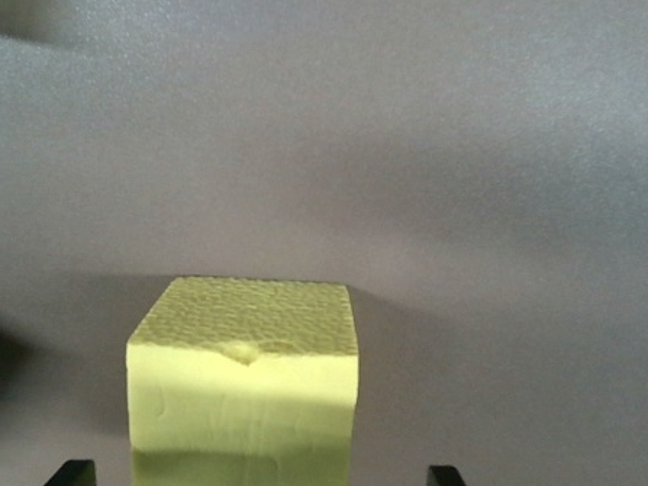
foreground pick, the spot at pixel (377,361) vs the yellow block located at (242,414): the yellow block located at (242,414)
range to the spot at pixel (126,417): 20.6cm
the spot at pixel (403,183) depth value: 18.7cm
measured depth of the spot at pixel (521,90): 18.1cm
